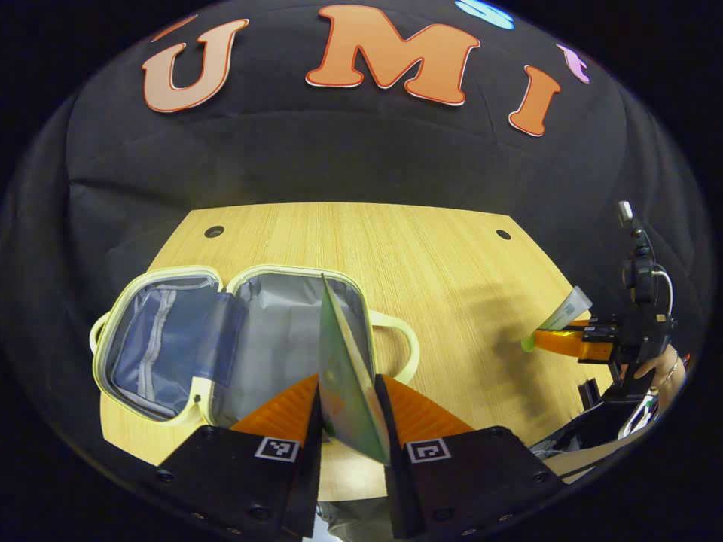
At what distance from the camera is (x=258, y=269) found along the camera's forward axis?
395mm

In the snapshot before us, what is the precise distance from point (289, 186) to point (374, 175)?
24.2cm

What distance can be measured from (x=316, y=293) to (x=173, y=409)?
338 millimetres

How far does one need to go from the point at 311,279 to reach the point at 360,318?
11.6 centimetres

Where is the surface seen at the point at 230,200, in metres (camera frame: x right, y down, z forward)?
(-0.385, -0.240, 0.612)

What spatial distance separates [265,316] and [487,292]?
0.476 m

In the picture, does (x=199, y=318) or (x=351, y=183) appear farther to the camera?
(x=351, y=183)

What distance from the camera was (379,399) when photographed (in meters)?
0.098

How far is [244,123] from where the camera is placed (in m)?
0.417

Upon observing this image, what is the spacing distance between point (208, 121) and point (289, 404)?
0.654m

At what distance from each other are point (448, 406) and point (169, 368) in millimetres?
434

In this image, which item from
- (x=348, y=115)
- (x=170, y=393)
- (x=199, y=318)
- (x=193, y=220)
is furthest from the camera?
(x=193, y=220)

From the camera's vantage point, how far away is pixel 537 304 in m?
0.484

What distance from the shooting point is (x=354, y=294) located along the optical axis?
402 millimetres

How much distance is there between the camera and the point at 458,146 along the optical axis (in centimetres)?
52.3

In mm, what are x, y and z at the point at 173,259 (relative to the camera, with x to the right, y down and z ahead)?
(-475, -36, 475)

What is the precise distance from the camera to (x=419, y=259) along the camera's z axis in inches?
22.43

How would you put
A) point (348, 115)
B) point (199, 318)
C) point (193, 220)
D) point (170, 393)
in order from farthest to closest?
point (193, 220) → point (348, 115) → point (199, 318) → point (170, 393)

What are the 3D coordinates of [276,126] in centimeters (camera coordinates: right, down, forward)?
(-19.6, -38.8, 44.7)

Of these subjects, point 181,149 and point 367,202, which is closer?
point 181,149

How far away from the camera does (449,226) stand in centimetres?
70.3

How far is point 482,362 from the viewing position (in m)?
0.363

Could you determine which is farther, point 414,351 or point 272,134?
point 272,134
